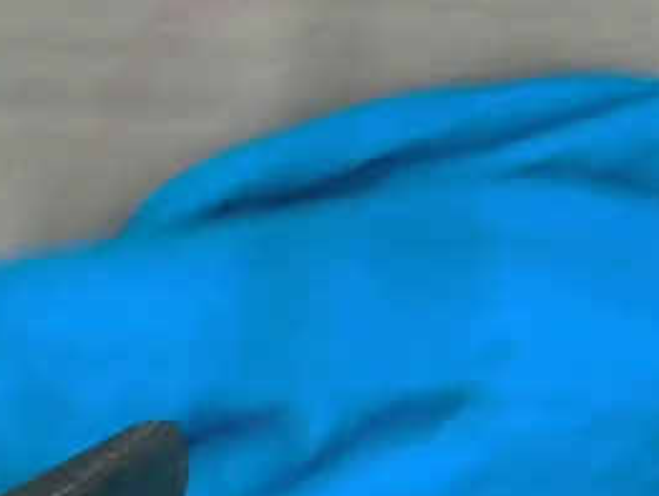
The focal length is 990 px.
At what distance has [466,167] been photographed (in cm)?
29.6

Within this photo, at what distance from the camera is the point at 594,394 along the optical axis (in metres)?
0.291

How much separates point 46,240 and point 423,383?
140 millimetres

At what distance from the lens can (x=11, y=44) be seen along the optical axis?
34.5cm

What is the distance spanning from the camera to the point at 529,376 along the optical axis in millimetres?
290

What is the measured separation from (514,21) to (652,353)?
0.116 m

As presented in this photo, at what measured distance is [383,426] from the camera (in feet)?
0.977

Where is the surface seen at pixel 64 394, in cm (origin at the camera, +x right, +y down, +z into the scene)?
(-7.3, 4.1, 28.4)

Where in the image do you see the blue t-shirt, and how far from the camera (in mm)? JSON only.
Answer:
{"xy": [544, 328], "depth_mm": 285}

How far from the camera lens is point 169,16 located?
337mm

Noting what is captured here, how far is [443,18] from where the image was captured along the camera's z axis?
32.4cm

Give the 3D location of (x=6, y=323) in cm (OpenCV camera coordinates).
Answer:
(-8.6, 2.1, 27.9)

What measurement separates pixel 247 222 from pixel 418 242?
4.9 centimetres

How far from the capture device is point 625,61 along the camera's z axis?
0.316 m

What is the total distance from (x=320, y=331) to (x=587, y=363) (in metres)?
0.080
